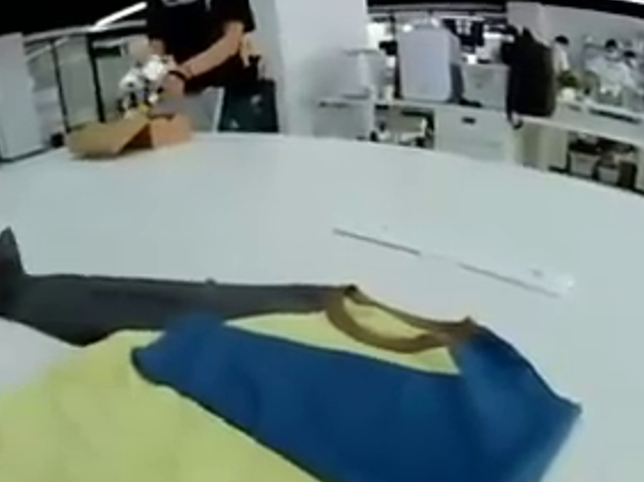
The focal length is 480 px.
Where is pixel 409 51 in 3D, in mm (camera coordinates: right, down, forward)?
(512, -1032, 2480)

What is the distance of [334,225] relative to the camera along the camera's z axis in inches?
25.56

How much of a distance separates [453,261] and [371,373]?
0.774 feet

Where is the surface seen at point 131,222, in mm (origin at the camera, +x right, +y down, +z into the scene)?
(-287, -33, 697)

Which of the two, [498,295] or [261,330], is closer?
[261,330]

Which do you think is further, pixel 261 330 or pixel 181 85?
pixel 181 85

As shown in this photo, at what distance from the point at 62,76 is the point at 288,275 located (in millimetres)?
5854

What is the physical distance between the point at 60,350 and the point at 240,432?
0.199 meters

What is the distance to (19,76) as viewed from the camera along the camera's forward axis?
468.8 cm

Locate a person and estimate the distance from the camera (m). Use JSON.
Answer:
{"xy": [206, 23], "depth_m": 1.555}

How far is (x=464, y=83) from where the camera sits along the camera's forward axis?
7.913 ft

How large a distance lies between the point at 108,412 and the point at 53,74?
6011 millimetres

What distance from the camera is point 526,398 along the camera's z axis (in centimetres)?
30.4

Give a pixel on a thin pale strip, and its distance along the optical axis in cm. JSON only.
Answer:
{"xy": [457, 261], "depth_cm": 52.9}

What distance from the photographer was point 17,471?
23.1 centimetres

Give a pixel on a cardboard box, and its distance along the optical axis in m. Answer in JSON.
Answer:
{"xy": [126, 138], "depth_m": 1.309}

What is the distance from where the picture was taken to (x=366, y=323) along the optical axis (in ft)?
1.312

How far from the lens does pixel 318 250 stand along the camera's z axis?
0.567 metres

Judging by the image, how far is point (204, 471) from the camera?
0.810 feet

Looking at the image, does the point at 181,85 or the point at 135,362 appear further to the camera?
the point at 181,85
